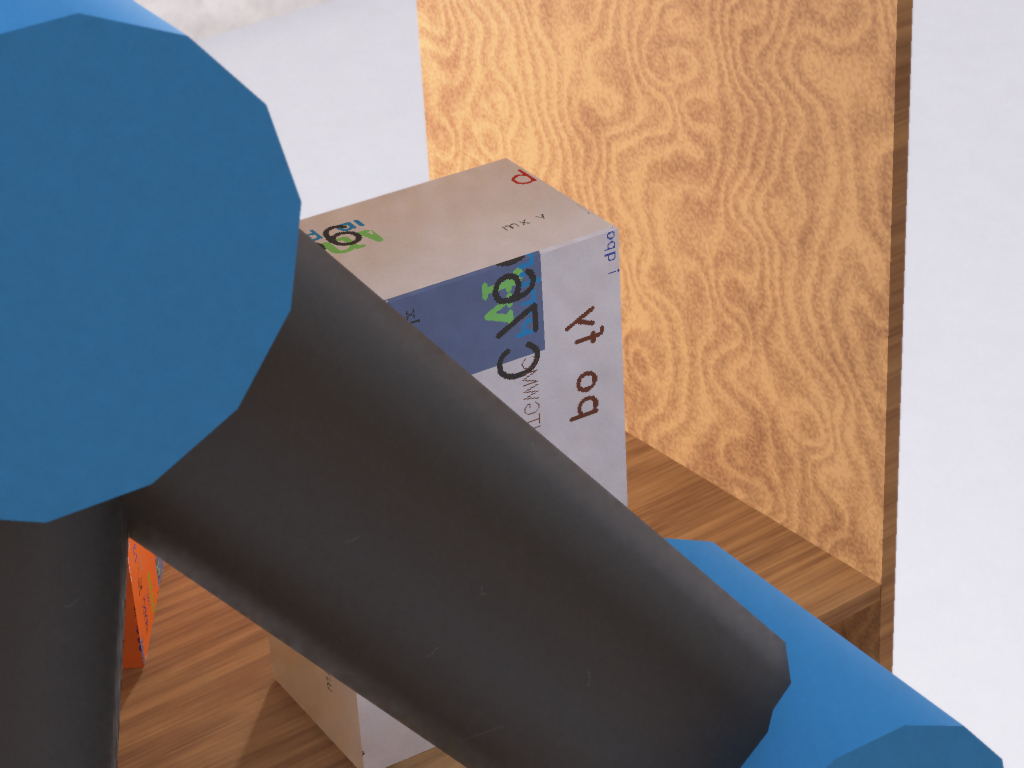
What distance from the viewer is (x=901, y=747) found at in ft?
1.728

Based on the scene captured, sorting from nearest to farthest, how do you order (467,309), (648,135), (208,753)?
1. (467,309)
2. (208,753)
3. (648,135)

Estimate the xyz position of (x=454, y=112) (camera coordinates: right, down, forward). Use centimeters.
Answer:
(-2.1, -10.0, 91.5)

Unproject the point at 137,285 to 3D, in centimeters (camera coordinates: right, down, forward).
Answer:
(-5.9, -1.6, 39.0)

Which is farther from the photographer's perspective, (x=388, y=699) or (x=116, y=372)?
(x=388, y=699)

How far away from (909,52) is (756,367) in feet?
0.462

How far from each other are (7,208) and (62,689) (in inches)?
3.92

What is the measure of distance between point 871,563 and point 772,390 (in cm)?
6.5

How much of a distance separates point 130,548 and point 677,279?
0.206 m

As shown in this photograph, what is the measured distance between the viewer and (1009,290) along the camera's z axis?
3.556 meters

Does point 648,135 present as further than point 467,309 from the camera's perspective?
Yes

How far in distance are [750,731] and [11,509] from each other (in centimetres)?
19.2

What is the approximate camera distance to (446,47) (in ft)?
2.966

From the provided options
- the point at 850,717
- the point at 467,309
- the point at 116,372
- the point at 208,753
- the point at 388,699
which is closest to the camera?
the point at 116,372

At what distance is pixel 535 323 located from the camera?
2.271 ft

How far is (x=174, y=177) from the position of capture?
38.6cm

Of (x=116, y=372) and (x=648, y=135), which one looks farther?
(x=648, y=135)

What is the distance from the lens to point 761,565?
81.4 cm

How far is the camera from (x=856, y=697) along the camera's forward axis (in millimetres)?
534

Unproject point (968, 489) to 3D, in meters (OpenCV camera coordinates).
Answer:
(0.572, 0.132, 3.102)

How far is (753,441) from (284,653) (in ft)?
0.590

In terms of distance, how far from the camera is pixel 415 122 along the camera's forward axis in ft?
13.750

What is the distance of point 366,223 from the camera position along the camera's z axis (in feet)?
2.309
